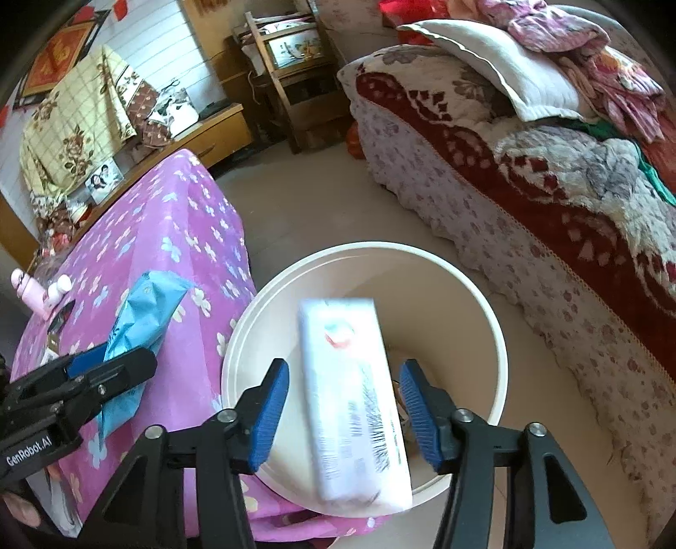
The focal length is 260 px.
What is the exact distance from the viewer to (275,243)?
0.911m

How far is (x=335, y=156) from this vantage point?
116.9cm

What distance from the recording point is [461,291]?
0.233 meters

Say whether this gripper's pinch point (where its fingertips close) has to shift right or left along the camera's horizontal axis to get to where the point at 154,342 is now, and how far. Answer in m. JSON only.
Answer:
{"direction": "left", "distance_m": 0.109}

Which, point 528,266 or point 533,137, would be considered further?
point 528,266

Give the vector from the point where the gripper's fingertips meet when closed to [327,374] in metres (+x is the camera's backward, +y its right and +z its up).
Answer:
(0.019, -0.007, 0.004)

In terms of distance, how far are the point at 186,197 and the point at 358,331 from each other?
1.537 ft

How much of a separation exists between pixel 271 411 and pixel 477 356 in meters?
0.210

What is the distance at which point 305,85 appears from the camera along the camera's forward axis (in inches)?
40.99

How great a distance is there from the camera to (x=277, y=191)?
111.7cm

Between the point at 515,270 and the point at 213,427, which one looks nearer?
the point at 213,427

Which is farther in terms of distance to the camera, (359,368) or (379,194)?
(379,194)

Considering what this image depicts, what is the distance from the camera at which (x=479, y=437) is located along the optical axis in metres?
0.062

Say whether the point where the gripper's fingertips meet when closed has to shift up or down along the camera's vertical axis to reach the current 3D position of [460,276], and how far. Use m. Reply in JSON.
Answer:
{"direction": "up", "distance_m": 0.059}

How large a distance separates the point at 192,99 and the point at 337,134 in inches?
39.28

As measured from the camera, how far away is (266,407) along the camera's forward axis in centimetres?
8.6

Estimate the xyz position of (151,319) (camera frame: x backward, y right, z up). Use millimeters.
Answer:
(-116, -104, -11)

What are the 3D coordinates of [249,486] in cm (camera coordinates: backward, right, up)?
(-15.5, -7.0, -14.4)

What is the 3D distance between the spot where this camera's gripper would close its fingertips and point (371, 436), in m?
0.041

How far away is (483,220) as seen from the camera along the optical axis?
0.449 meters

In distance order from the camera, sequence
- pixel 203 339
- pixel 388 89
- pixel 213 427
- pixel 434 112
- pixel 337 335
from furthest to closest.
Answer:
pixel 388 89, pixel 434 112, pixel 203 339, pixel 337 335, pixel 213 427

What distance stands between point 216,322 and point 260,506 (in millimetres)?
211

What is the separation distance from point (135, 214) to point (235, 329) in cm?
37.5

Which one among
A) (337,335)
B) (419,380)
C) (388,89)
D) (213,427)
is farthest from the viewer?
(388,89)

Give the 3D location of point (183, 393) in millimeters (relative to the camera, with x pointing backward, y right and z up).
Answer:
(-161, -117, -70)

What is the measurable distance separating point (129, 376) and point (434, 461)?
0.476 feet

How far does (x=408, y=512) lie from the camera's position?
38.7 cm
